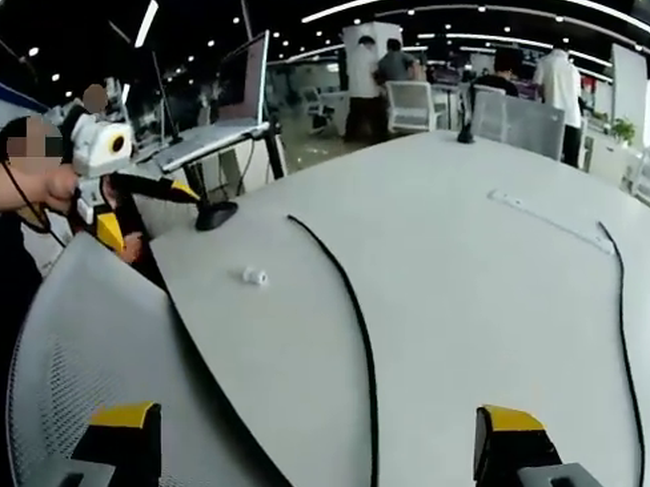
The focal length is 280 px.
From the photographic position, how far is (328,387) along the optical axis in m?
0.224

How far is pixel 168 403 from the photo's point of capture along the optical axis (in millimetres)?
200

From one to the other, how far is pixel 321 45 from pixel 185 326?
5.765 m

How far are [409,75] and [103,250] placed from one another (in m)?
3.142

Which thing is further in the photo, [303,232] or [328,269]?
[303,232]

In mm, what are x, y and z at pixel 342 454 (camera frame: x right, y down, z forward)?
(16, 159, 170)

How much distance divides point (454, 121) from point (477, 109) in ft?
8.833

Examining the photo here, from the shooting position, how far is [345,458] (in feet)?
0.548

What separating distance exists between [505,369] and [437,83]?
3.760 meters

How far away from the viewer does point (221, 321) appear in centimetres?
30.9

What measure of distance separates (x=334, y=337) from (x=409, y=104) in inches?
107.57

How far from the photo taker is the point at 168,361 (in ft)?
0.840

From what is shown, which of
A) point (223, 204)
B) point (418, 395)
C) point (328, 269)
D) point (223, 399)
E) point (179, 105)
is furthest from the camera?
point (179, 105)

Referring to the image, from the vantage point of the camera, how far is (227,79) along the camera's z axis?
71.7 cm

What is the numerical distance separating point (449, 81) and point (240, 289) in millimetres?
3694

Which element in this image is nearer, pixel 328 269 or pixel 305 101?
pixel 328 269

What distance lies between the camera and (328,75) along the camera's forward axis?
4.503m

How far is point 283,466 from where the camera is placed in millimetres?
164

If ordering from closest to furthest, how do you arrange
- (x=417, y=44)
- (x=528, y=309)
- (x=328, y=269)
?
(x=528, y=309)
(x=328, y=269)
(x=417, y=44)

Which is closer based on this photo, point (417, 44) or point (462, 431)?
point (462, 431)

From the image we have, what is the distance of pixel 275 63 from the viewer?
4297mm

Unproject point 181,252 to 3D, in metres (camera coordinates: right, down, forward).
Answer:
(-0.258, 0.011, 0.463)

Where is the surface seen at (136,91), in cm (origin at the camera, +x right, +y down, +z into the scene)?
(-283.7, -248.9, 319.0)
